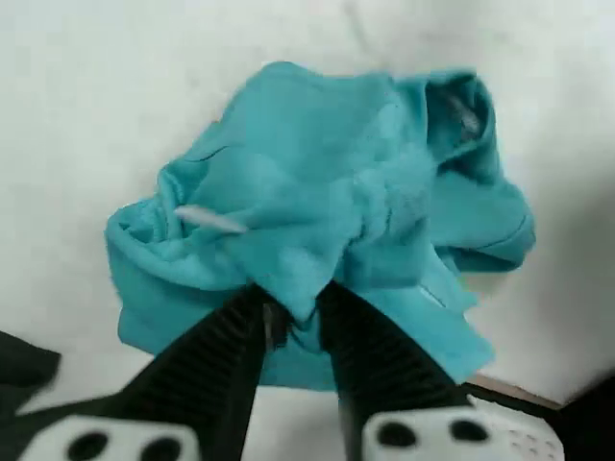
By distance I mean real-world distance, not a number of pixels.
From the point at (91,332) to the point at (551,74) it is 0.316 m.
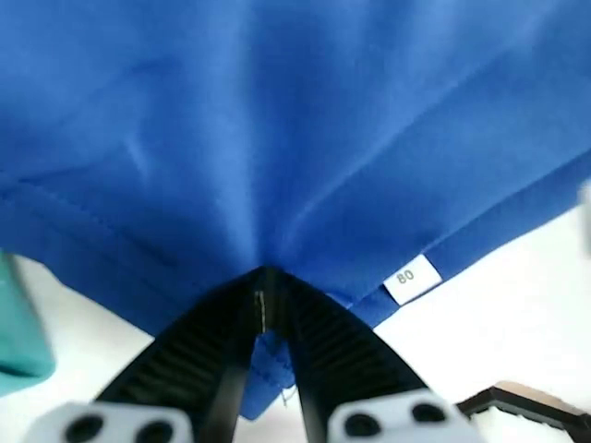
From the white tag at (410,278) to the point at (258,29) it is 0.083 m.
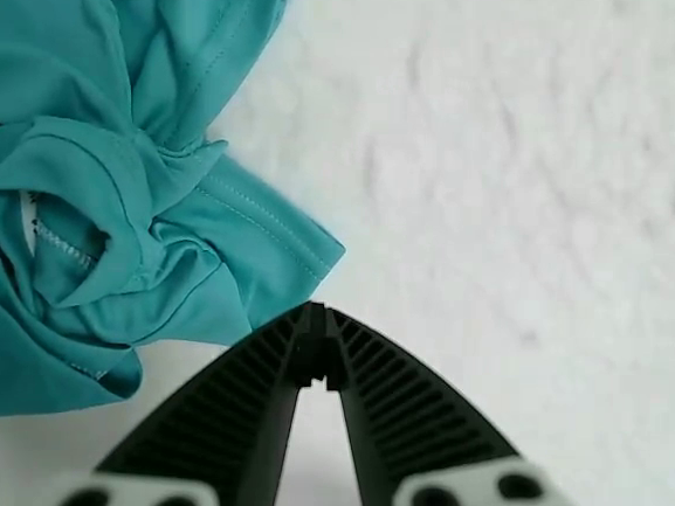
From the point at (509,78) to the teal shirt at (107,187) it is 0.145 m.
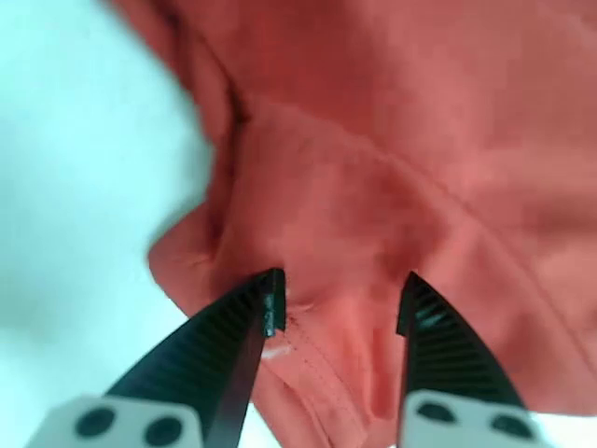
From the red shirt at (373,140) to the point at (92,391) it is 0.135 m.
